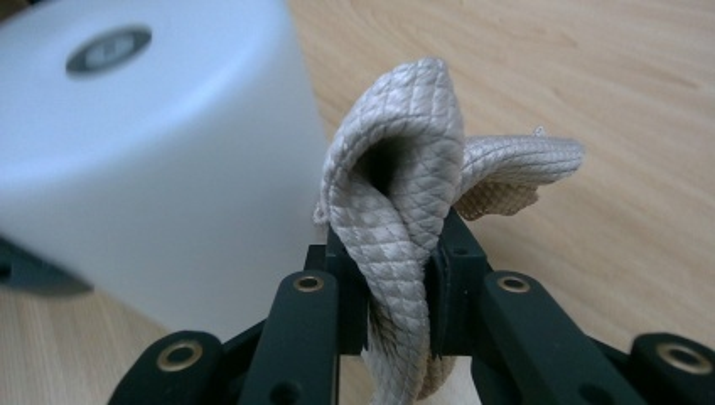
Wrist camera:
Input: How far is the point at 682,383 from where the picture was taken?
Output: ~50 mm
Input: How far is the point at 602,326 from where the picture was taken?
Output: ~141 mm
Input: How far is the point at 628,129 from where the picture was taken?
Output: ~197 mm
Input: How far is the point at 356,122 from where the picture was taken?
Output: ~71 mm
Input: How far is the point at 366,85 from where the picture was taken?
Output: ~253 mm
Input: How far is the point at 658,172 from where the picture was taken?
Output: ~178 mm
